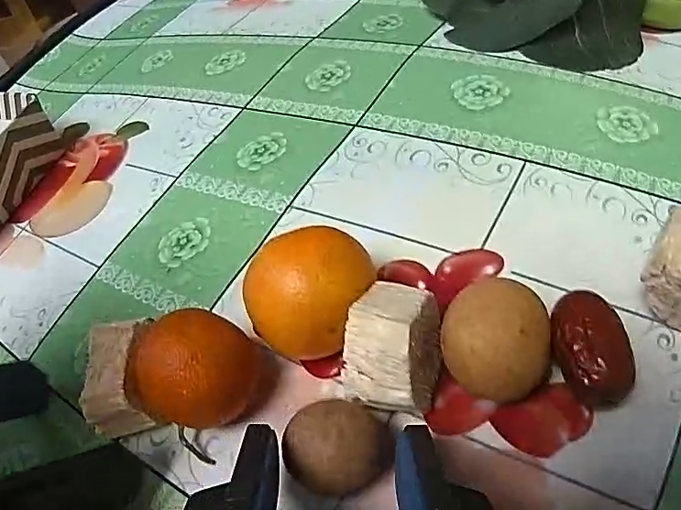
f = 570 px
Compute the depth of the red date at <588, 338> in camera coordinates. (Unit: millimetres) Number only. 115
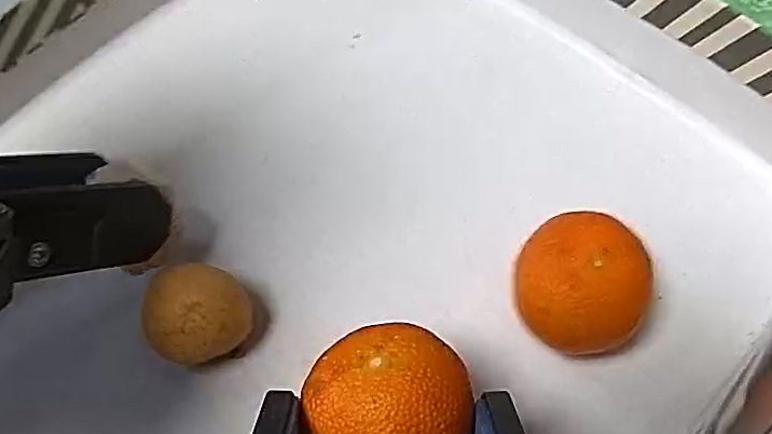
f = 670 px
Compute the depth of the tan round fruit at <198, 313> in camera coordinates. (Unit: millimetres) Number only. 139
